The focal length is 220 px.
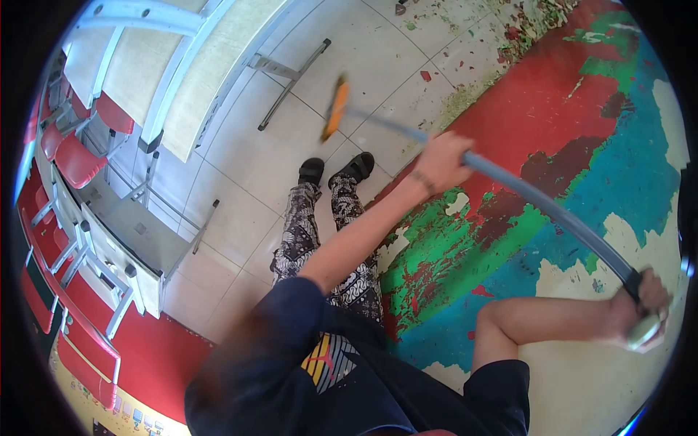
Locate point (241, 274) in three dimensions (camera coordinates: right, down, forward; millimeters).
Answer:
(-919, 449, 1580)

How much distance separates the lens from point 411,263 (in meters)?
0.708

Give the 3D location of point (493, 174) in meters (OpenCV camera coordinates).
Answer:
(0.195, -0.063, 0.268)

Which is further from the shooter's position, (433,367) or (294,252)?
(294,252)

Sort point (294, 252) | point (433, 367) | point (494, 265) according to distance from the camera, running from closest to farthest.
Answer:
point (433, 367)
point (494, 265)
point (294, 252)

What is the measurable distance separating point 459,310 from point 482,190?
0.381 metres

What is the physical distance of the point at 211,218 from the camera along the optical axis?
1.255 metres

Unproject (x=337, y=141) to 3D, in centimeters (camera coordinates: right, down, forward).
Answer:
(-9.5, -38.4, 106.6)

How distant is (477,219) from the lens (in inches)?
23.17

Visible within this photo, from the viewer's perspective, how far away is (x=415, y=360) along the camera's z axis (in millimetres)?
467

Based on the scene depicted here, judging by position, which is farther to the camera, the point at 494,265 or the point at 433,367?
the point at 494,265

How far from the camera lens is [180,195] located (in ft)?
3.814

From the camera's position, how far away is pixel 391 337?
583 millimetres

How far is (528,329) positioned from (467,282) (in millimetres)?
252

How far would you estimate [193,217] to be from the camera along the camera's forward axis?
124.1 cm

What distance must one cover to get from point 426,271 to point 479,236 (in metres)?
0.191

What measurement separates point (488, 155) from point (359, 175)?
645mm

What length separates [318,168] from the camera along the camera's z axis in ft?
3.634

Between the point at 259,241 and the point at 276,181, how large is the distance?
0.483 metres

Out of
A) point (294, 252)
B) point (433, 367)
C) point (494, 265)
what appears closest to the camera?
point (433, 367)

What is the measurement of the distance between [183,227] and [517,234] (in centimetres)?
186.1

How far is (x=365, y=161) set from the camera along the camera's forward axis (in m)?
1.113
